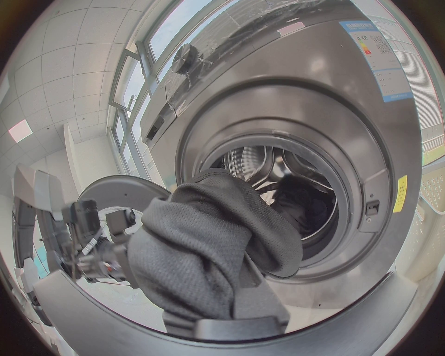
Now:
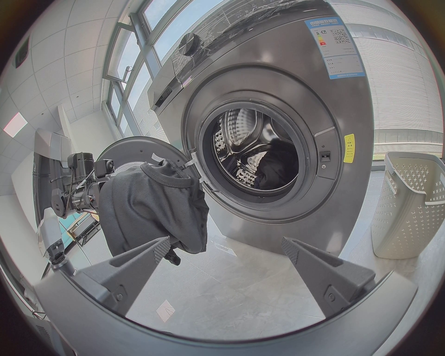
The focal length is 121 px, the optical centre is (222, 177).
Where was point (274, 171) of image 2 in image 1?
[293, 219]
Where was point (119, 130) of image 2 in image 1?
[122, 158]
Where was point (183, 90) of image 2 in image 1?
[177, 120]
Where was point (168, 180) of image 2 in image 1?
moved
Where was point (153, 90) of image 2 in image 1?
[145, 120]
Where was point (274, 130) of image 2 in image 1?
[286, 164]
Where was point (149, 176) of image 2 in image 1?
moved
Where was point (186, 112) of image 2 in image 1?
[182, 148]
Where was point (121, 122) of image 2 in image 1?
[125, 150]
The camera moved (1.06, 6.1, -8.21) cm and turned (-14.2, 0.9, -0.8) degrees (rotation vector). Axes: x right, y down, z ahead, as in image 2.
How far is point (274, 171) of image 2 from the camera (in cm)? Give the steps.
In image 1: (293, 219)
Lens distortion: too large to triangulate
Depth by eye ≈ 38.1 cm
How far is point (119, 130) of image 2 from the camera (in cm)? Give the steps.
In image 1: (122, 158)
Lens distortion: too large to triangulate
Depth by eye ≈ 254.5 cm
